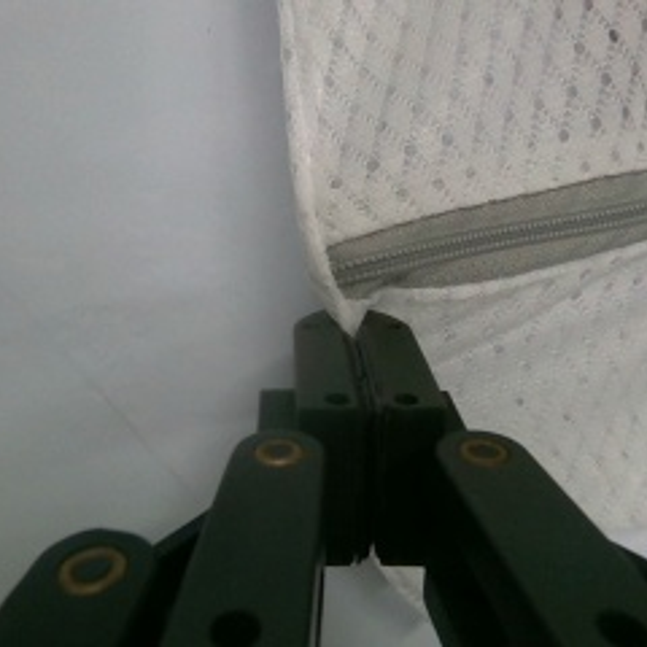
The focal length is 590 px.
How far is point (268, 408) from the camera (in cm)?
8.8
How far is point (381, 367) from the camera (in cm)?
8.4
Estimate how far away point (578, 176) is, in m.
0.122
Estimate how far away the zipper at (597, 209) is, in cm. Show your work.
Real span ≈ 1.5 cm
Endpoints: (591, 179), (606, 250)
Span in the image = √((606 - 591)² + (250 - 179)²) = 73 px
Distance = focal length · real span / span in the image = 590 · 1.5 / 73 = 12.1 cm
